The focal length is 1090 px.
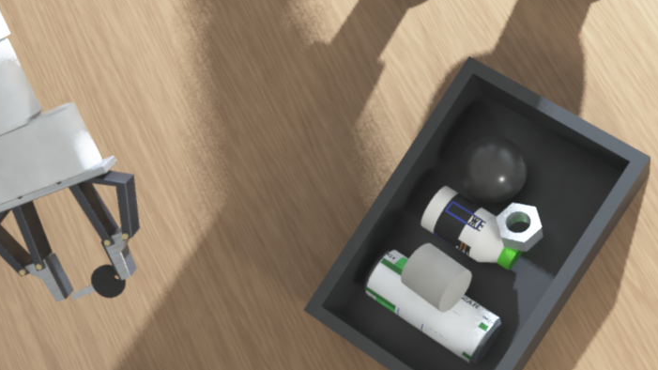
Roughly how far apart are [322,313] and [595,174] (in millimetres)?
307

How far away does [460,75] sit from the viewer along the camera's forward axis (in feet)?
3.534

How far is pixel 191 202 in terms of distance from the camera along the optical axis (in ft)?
3.967

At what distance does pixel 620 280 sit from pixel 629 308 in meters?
0.028

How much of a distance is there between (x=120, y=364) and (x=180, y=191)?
7.99 inches

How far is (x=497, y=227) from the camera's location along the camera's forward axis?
106.6 cm

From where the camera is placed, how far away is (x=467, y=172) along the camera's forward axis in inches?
42.12

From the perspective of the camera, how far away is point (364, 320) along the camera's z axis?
1.126 meters

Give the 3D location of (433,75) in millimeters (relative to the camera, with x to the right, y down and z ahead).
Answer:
(111, -117, 1164)

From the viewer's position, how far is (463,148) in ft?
3.725

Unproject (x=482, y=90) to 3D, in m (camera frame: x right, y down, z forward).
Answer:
(0.158, -0.098, 1.129)

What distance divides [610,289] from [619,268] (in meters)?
0.023

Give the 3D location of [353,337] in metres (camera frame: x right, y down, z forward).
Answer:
(0.024, 0.148, 1.052)

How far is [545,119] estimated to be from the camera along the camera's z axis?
107.1 cm

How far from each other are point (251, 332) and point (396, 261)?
0.617 ft

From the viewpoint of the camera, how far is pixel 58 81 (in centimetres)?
128.7

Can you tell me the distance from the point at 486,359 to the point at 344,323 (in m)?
0.149

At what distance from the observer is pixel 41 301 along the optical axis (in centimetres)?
123.4
